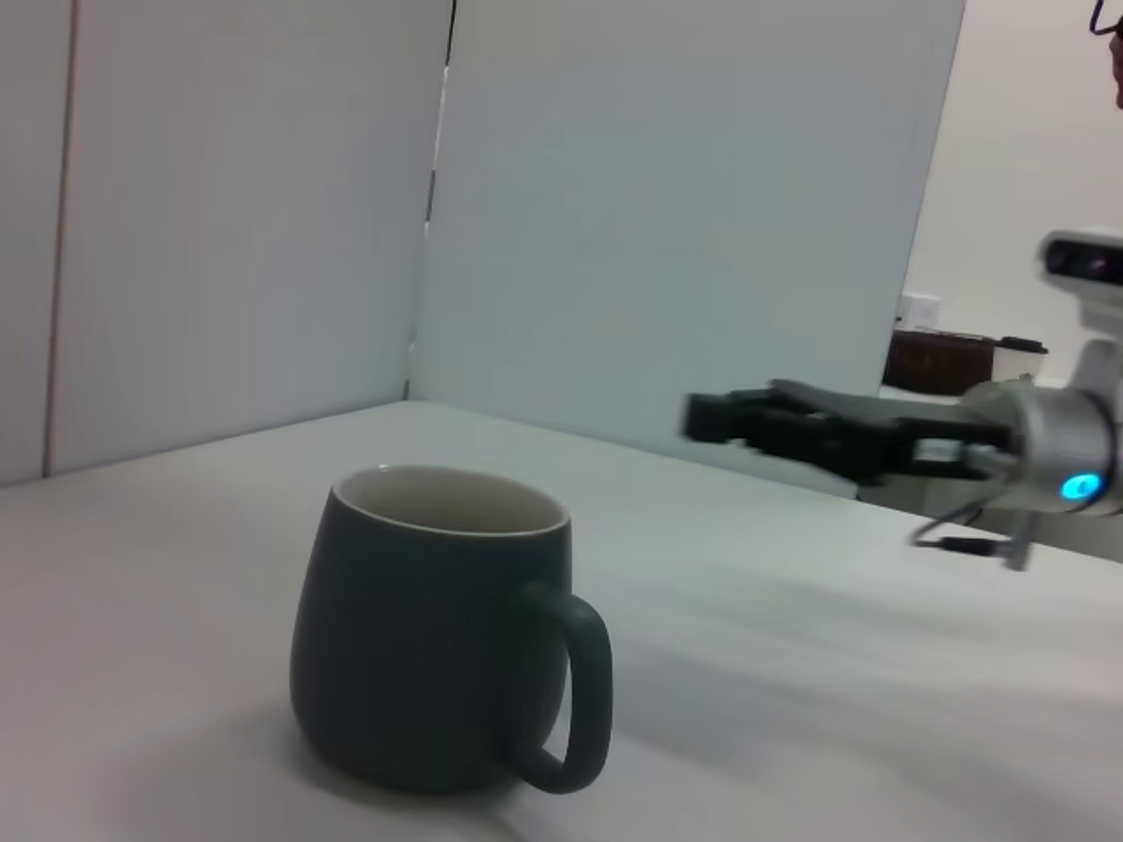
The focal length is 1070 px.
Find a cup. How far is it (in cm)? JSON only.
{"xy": [439, 621], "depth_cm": 32.6}
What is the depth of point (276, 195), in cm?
73.3
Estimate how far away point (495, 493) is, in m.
0.393
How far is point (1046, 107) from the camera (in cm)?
244.8
